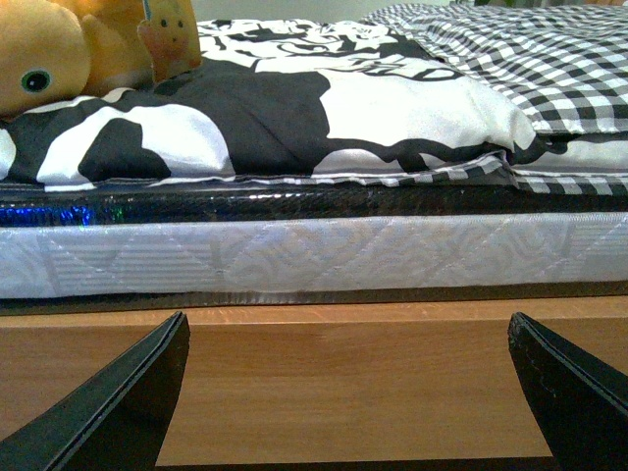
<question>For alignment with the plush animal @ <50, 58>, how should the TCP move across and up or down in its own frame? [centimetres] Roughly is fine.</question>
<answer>18 cm to the left, 5 cm up</answer>
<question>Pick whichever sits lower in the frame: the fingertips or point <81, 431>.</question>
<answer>point <81, 431></answer>
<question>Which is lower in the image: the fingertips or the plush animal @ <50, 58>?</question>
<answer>the fingertips</answer>
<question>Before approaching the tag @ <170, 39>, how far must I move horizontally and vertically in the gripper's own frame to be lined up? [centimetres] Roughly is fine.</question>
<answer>13 cm to the left, 5 cm up</answer>
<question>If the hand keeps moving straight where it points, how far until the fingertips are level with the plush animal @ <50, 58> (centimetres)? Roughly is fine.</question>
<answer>approximately 20 cm</answer>
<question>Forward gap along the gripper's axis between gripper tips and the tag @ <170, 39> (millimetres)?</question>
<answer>approximately 276 mm</answer>
